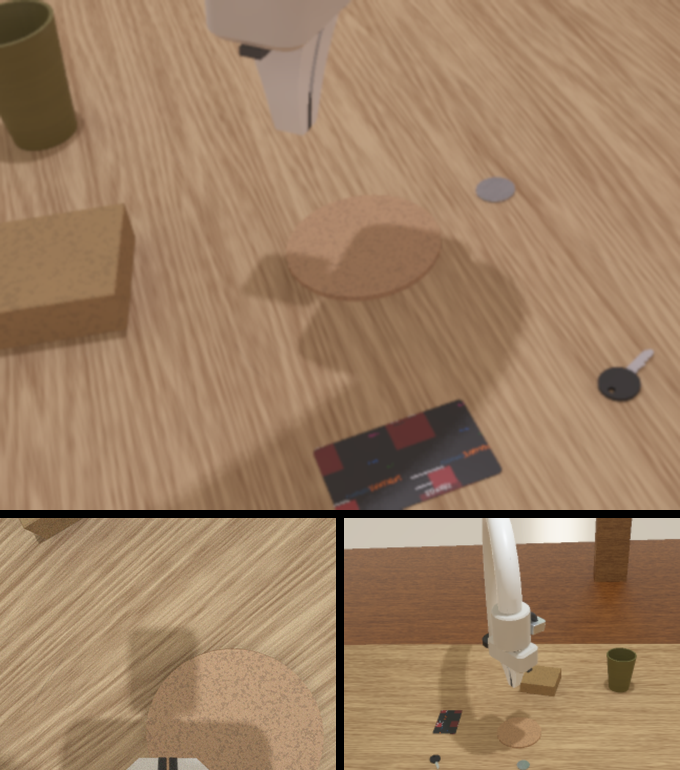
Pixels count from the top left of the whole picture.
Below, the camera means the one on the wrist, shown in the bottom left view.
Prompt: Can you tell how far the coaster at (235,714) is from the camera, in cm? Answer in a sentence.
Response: The camera sees the coaster at (235,714) at a depth of 21.9 cm.

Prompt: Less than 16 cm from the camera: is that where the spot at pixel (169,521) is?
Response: no

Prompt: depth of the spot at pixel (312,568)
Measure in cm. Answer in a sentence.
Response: Measured from the camera, the spot at pixel (312,568) is 21.3 cm away.

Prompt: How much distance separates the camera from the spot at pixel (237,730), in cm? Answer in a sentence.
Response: The spot at pixel (237,730) sits 22.0 cm from the camera.

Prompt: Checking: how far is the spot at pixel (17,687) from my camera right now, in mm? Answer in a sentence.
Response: The spot at pixel (17,687) is at a depth of 237 mm.

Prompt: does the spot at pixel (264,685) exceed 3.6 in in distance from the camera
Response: yes

